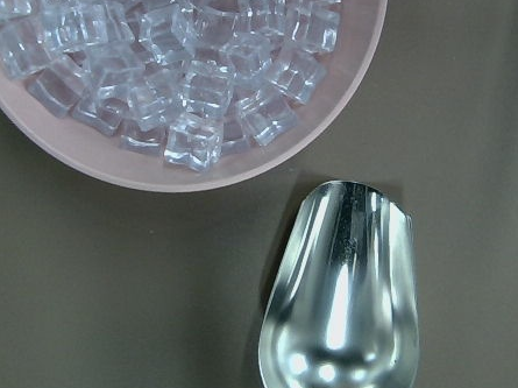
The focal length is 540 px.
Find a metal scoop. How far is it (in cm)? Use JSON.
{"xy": [338, 336], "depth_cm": 33.1}
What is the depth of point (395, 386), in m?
0.326
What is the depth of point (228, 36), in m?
0.293
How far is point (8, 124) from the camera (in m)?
0.344
